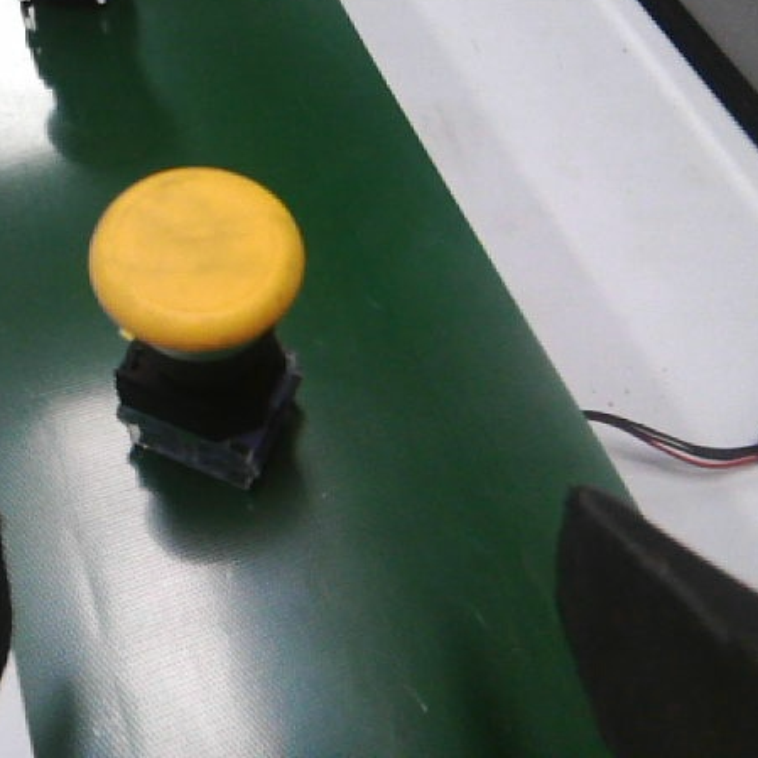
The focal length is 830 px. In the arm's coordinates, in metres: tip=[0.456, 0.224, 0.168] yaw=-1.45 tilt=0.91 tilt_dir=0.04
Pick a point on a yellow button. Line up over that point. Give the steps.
Yellow button: at (200, 311)
Where the gripper would land: (261, 659)
Error right in the picture ≈ -0.015 m
Error up in the picture ≈ 0.040 m
Picture right, in the arm's axes = (cos(yaw), sin(yaw)) = (cos(-1.45), sin(-1.45)) = (0.121, -0.993)
Picture up, in the arm's axes = (-sin(yaw), cos(yaw)) = (0.993, 0.121)
Move = error right × picture right + error up × picture up = -0.015 × (0.121, -0.993) + 0.040 × (0.993, 0.121) = (0.038, 0.020) m
Target = tip + move = (0.456, 0.224) + (0.038, 0.020) = (0.494, 0.244) m
Length of the move = √(0.038² + 0.020²) = 0.043 m
Lined up before moving (within 0.02 m)? 0.043 ≥ 0.02, so no
